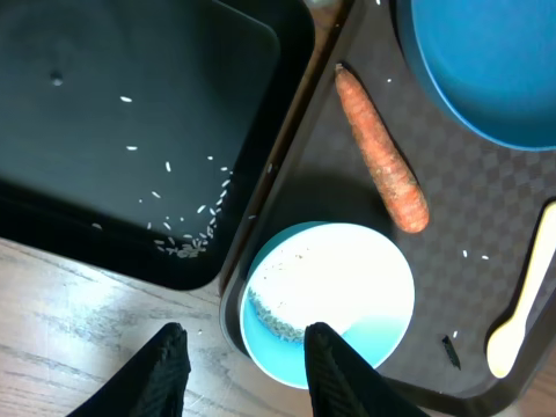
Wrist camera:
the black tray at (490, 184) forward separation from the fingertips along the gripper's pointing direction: 206 mm
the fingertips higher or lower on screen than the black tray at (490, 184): lower
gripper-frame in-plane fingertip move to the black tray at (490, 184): right by 198 mm / down by 42 mm
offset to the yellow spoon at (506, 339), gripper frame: right by 233 mm / down by 176 mm / forward by 174 mm
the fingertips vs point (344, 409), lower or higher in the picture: higher
